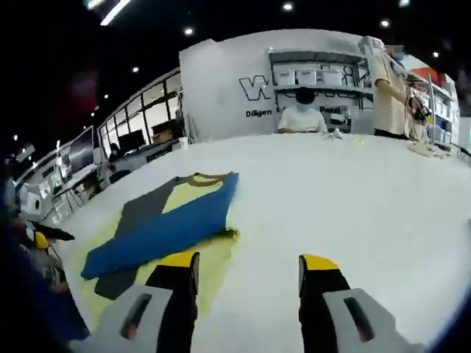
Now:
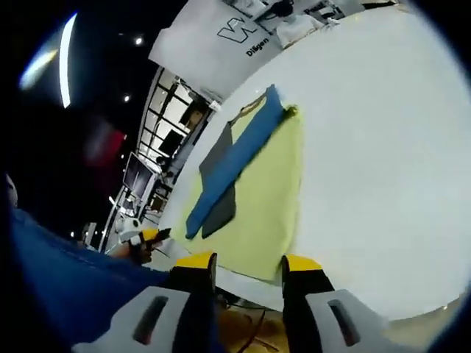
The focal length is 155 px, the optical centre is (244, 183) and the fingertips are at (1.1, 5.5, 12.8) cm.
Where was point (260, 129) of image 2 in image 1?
[198, 221]
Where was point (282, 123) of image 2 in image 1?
[215, 238]
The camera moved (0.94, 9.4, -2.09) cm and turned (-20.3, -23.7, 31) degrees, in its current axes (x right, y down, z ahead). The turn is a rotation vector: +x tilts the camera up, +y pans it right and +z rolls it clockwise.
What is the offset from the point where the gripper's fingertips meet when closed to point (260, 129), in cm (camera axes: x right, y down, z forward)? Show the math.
Match in image 1: (198, 221)
Lens distortion: too large to triangulate
Estimated depth ≈ 27.5 cm
Right of the camera ≈ 3.0 cm
Down from the camera ≈ -10.1 cm
From the fingertips = (right, down, depth) - fingertips = (3.0, -10.1, 27.5) - (1.1, 5.5, 12.8) = (1.9, -15.6, 14.7) cm
Between the fingers? no
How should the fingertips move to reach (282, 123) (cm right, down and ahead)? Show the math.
Match in image 1: (215, 238)
Lens distortion: too large to triangulate
Estimated depth ≈ 24.3 cm
Right of the camera ≈ 6.3 cm
Down from the camera ≈ -10.2 cm
From the fingertips = (right, down, depth) - fingertips = (6.3, -10.2, 24.3) - (1.1, 5.5, 12.8) = (5.2, -15.7, 11.5) cm
Between the fingers? no
